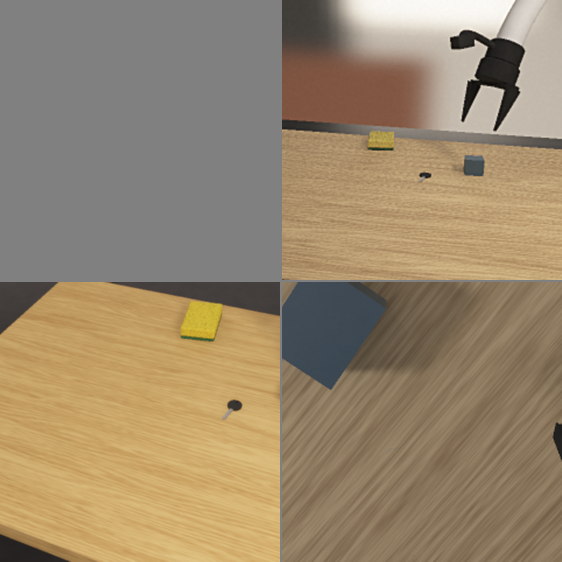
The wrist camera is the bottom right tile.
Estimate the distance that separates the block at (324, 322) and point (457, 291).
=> 6.3 cm.
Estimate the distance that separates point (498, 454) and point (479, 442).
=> 1.0 cm.
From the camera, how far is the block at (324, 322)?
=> 20.8 cm.
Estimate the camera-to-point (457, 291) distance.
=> 24.0 cm.
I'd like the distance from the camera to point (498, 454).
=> 26.3 cm.
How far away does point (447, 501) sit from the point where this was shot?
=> 26.9 cm.
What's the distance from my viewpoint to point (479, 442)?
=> 26.1 cm.
